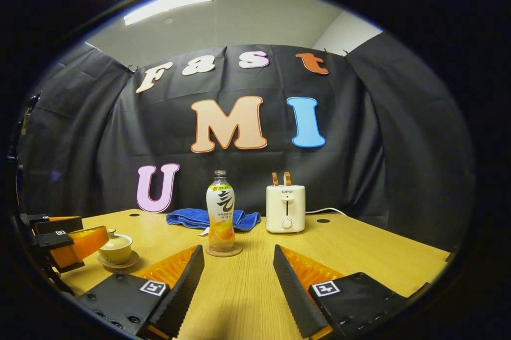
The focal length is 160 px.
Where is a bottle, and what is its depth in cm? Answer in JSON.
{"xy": [220, 195], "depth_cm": 31.0}
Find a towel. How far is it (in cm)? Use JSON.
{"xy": [192, 217], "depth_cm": 55.0}
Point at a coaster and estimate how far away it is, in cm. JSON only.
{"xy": [236, 250], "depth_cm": 33.3}
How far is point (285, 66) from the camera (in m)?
0.628
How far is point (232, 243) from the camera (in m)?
0.333
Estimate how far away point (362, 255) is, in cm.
22.2
